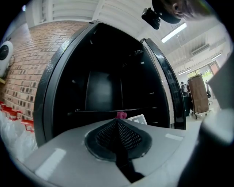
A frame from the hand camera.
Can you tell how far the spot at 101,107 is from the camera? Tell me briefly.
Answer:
Looking through the camera, the spot at 101,107 is about 366 mm away.
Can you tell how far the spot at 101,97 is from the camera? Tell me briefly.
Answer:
Looking through the camera, the spot at 101,97 is about 385 mm away.
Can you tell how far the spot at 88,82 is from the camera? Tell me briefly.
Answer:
Looking through the camera, the spot at 88,82 is about 365 mm away.
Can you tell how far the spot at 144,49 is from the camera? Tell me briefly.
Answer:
Looking through the camera, the spot at 144,49 is about 287 mm away.
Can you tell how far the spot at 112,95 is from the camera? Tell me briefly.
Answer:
Looking through the camera, the spot at 112,95 is about 425 mm away.
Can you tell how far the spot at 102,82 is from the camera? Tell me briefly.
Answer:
Looking through the camera, the spot at 102,82 is about 418 mm away.
